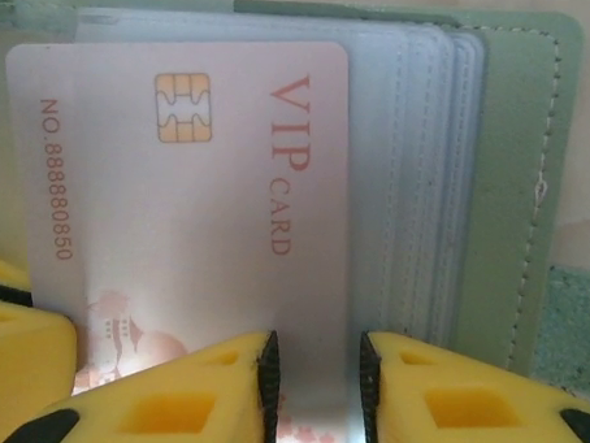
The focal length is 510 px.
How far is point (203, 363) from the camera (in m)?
0.076
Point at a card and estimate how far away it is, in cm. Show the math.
Pixel: (183, 164)
Opposite edges: (27, 226), (346, 226)
Apparent size = 346 − 27 = 319 px
Physical size ≈ 5.6 cm
Depth = focal length × physical size / apparent size = 510 × 5.6 / 319 = 9.0 cm
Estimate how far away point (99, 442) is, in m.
0.057
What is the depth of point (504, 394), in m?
0.067
